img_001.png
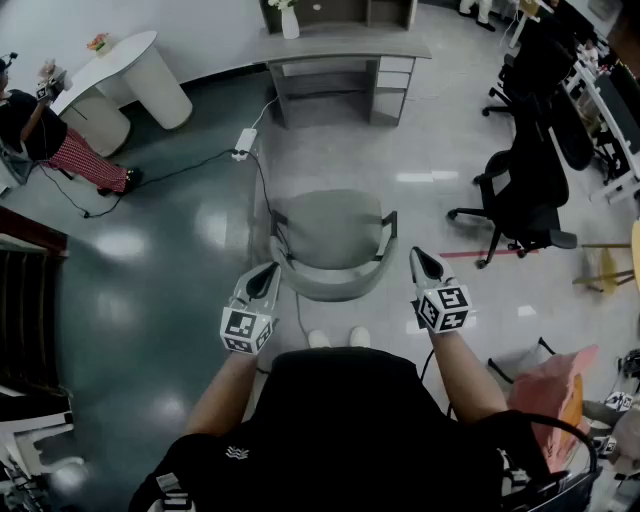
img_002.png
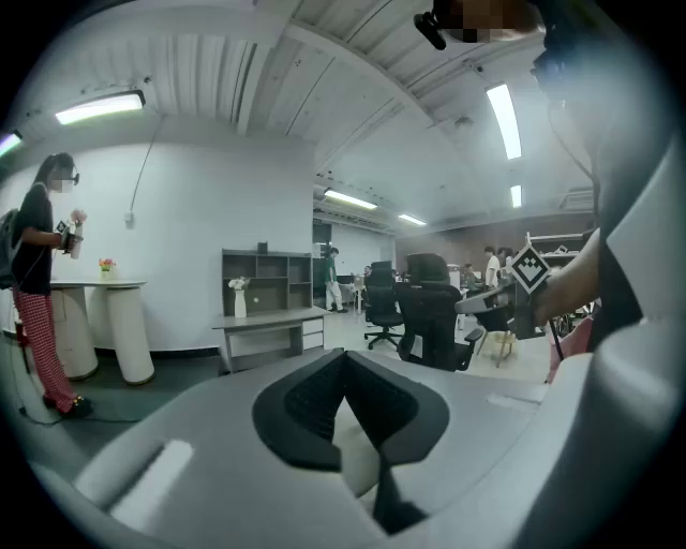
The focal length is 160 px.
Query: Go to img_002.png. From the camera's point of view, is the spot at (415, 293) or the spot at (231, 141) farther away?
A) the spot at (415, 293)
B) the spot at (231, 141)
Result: B
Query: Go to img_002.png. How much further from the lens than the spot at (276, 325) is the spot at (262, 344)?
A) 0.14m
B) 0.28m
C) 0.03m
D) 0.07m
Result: B
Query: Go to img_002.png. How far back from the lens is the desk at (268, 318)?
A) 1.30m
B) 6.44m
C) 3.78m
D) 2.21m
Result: A
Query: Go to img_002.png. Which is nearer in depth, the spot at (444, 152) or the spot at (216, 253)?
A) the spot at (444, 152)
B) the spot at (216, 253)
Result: B
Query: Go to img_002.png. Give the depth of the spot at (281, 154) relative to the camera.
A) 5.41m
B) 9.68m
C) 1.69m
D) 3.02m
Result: C
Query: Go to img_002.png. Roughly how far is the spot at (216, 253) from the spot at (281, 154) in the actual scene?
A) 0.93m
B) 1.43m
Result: B
